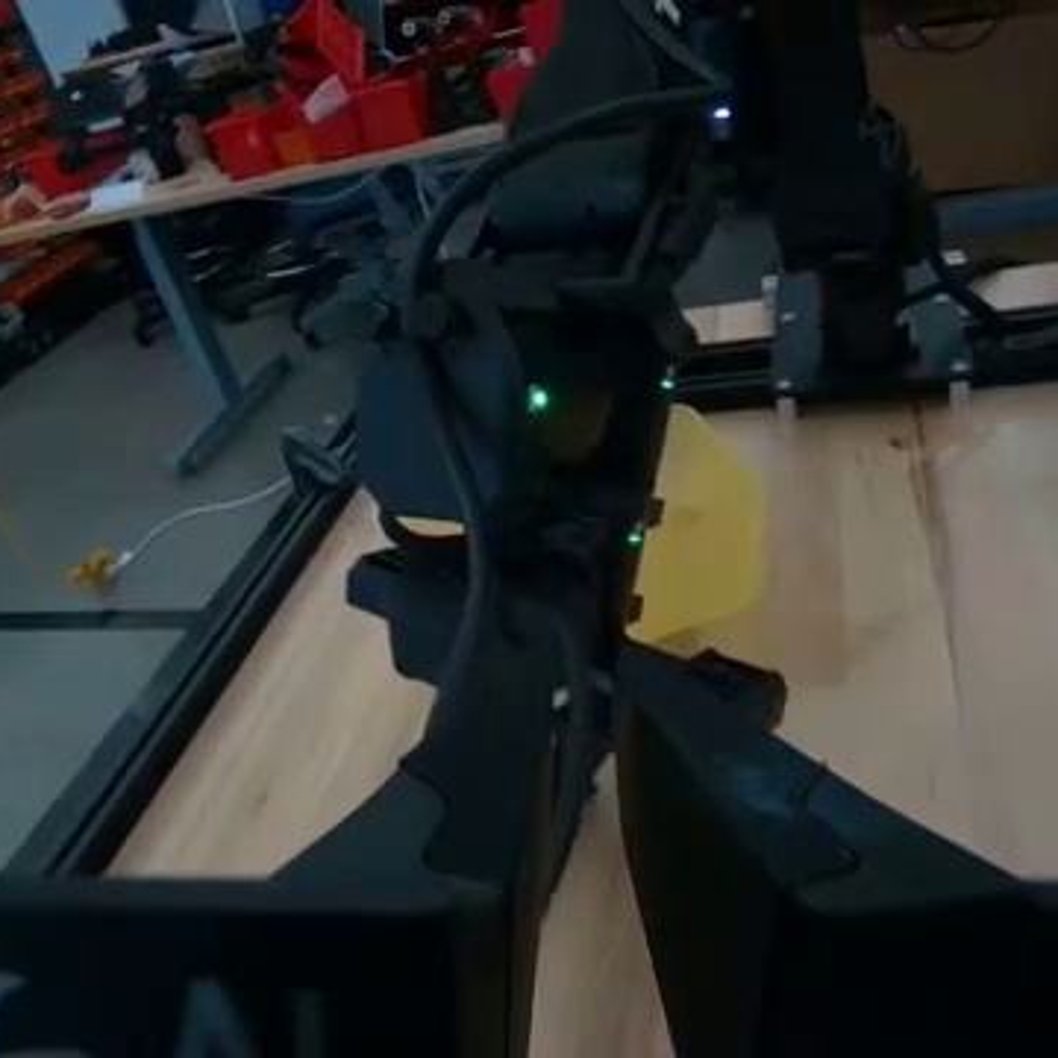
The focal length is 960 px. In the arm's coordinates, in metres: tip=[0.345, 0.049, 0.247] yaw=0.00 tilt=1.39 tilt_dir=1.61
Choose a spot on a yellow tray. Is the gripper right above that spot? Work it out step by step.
Yellow tray: pixel (695, 530)
Where the gripper would land: below the picture
Gap right in the picture ≈ 0.040 m
Gap up in the picture ≈ 0.338 m
Picture right, in the arm's axes = (cos(yaw), sin(yaw)) = (cos(0.00), sin(0.00)) = (1.000, 0.000)
Picture up, in the arm's axes = (-sin(yaw), cos(yaw)) = (0.000, 1.000)
Move = gap right · picture right + gap up · picture up = 0.040 · (1.000, 0.000) + 0.338 · (0.000, 1.000) = (0.040, 0.338) m
Target = tip + move = (0.345, 0.049) + (0.040, 0.338) = (0.385, 0.387) m
Length of the move = √(0.040² + 0.338²) = 0.340 m
Lined up (within 0.02 m)? 0.340 ≥ 0.02, so no
